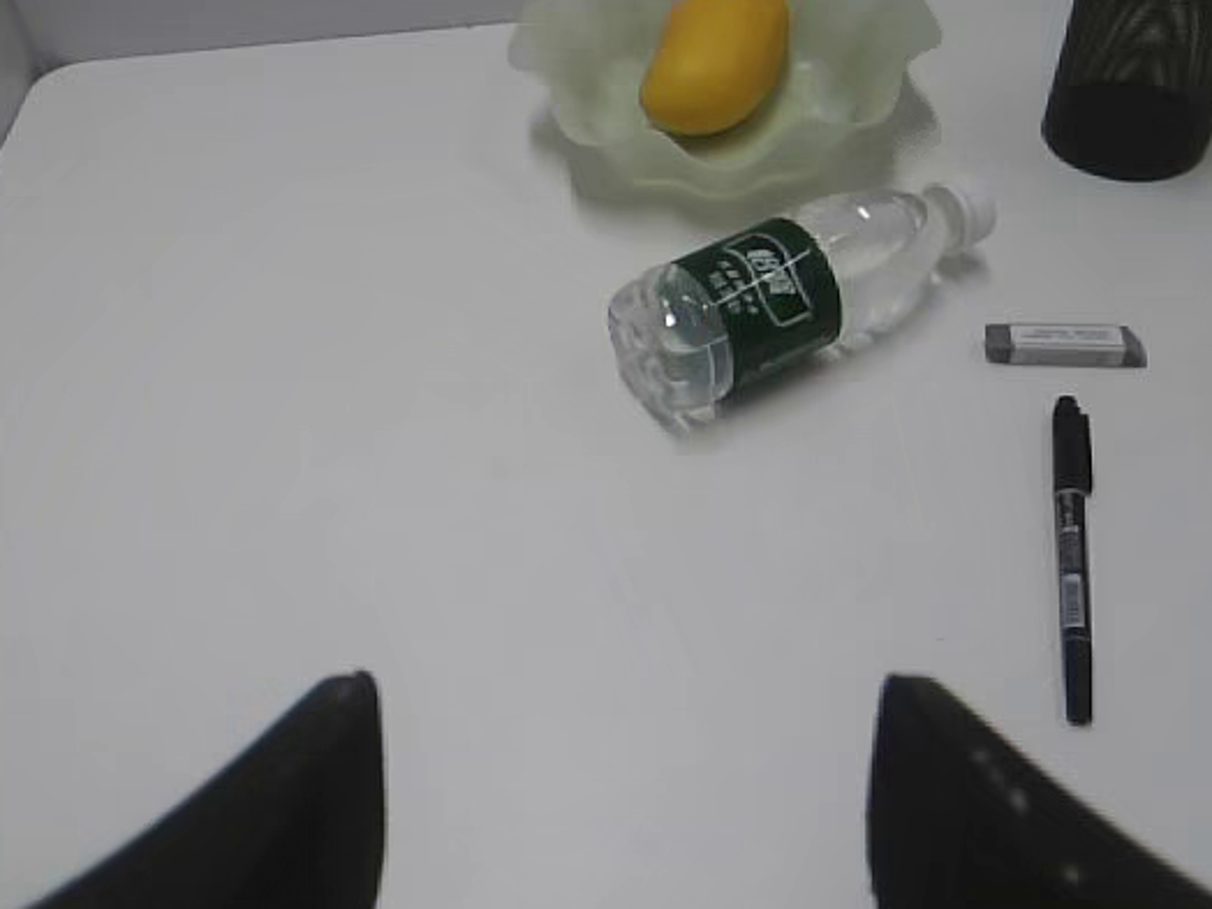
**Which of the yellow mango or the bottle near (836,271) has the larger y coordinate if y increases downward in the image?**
the bottle

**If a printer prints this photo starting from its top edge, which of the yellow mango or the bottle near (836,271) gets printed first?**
the yellow mango

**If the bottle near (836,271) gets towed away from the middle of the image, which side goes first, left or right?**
right

